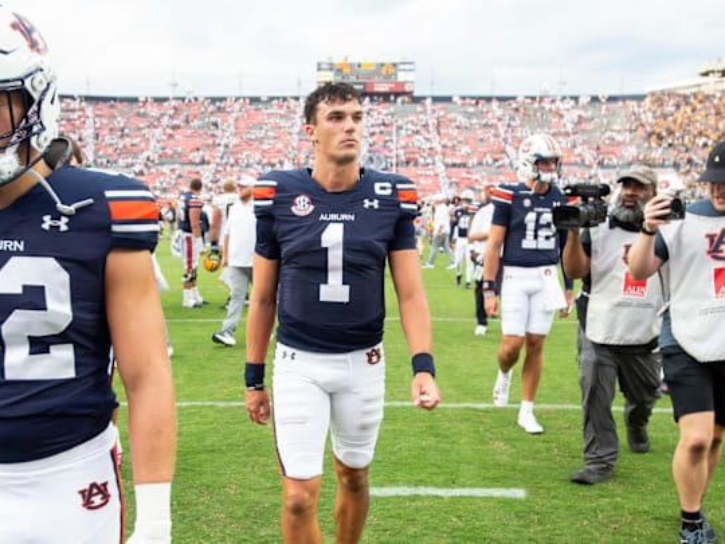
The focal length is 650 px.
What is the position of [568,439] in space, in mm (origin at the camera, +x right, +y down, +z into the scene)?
(1748, 1425, 5573)

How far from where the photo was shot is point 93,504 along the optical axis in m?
1.72

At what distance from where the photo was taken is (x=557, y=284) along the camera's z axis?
6.10m

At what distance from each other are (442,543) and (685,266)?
6.97ft

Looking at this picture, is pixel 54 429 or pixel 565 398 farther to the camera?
pixel 565 398

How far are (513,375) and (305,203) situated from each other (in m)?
5.28

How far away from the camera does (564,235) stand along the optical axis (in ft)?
19.6

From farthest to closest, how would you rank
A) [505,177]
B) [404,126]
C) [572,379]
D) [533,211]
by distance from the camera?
1. [404,126]
2. [505,177]
3. [572,379]
4. [533,211]

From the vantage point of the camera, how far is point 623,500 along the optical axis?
14.5 ft

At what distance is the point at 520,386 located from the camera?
723 centimetres

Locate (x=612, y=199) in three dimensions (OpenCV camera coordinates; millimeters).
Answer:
(2055, -596, 5403)

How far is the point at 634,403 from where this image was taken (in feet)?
16.8

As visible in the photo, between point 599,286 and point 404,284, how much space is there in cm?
226

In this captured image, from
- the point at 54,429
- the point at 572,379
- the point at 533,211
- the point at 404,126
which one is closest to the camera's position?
the point at 54,429

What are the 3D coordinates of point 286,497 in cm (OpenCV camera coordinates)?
(-35, 103, 295)

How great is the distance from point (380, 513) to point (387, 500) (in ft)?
0.64

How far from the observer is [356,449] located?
316 cm

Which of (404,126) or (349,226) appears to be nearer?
(349,226)

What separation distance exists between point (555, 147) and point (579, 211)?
85.5 inches

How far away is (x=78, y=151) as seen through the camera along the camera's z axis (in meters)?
4.04

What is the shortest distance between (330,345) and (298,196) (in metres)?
0.74

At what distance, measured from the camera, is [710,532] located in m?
3.84

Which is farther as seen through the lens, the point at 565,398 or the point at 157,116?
the point at 157,116
